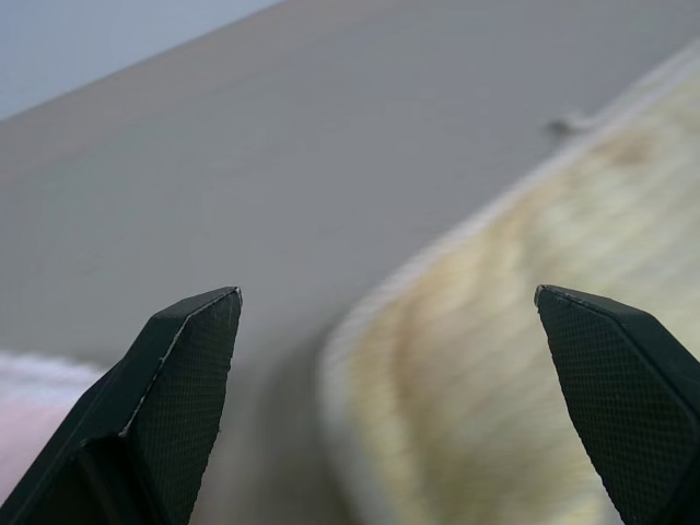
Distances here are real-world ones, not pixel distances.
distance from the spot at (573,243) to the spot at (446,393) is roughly 9.2 cm
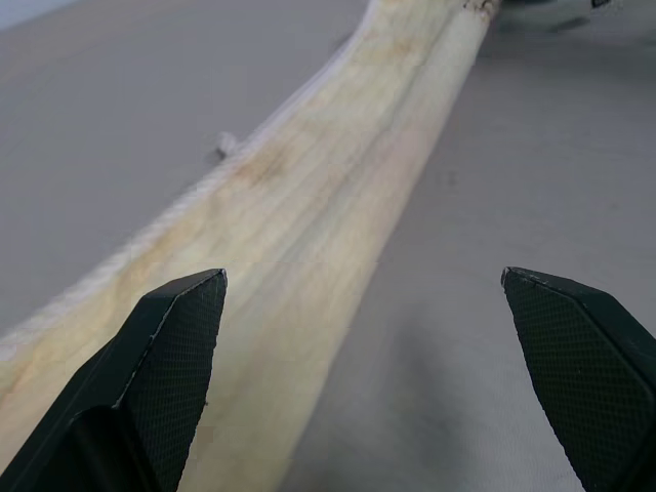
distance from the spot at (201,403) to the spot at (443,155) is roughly 18.2 cm
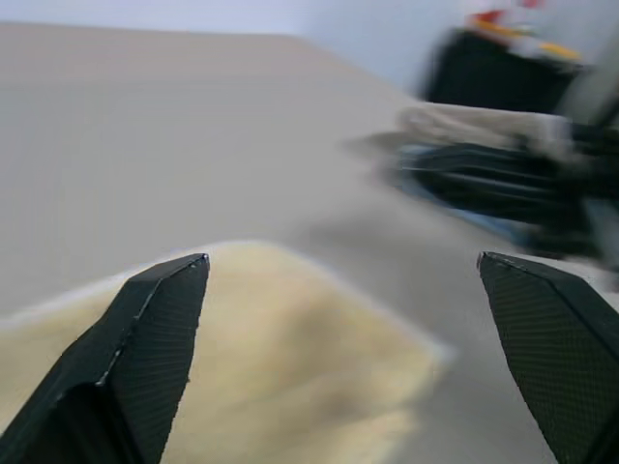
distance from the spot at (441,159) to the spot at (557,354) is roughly 11.6 cm
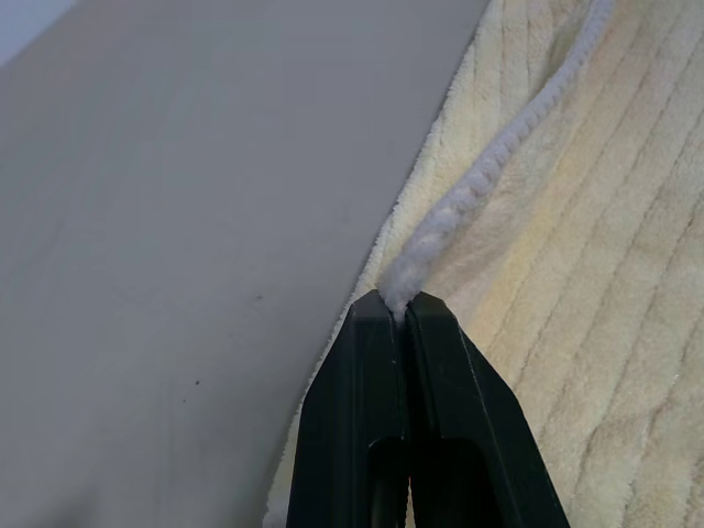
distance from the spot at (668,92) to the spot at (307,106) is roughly 17.4 cm
